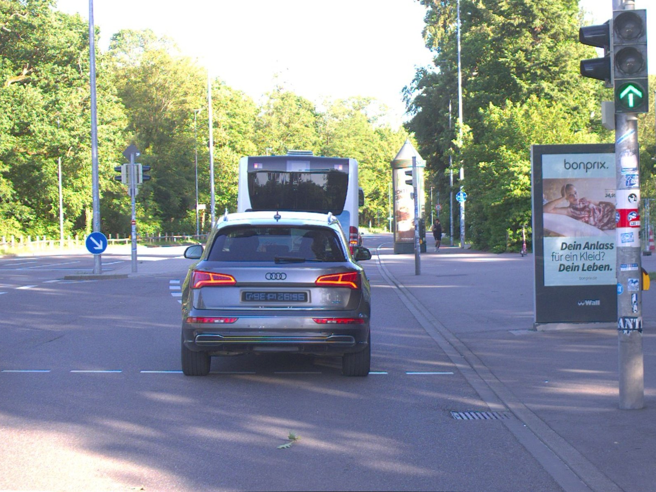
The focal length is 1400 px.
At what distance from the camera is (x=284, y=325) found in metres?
12.9

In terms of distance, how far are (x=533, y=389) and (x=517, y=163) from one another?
5108cm

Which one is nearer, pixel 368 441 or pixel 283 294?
pixel 368 441

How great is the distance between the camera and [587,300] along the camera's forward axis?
18.3 meters

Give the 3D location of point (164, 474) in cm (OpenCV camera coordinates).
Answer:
(-101, 141, 873)

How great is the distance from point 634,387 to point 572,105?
5196 centimetres

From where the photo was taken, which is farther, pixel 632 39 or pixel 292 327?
pixel 292 327

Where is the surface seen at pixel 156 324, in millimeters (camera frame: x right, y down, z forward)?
(-2517, 1140, 20631)

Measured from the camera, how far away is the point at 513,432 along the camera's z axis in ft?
35.3

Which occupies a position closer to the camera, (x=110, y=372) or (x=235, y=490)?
(x=235, y=490)

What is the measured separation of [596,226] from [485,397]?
615 centimetres

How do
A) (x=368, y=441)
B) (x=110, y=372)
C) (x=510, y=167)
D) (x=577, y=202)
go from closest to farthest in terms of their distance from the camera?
(x=368, y=441) → (x=110, y=372) → (x=577, y=202) → (x=510, y=167)

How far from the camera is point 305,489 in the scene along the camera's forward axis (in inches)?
327

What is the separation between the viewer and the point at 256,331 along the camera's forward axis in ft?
42.0

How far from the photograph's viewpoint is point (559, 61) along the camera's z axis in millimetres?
74478

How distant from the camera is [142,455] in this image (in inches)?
368

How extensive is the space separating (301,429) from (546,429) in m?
1.89

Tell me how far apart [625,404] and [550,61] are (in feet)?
212

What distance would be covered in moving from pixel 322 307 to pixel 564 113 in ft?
169

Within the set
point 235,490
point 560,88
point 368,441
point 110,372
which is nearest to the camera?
point 235,490

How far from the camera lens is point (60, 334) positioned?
62.7ft

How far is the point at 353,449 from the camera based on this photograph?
32.2ft

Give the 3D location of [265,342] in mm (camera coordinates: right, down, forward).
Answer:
(-572, 873, 12817)
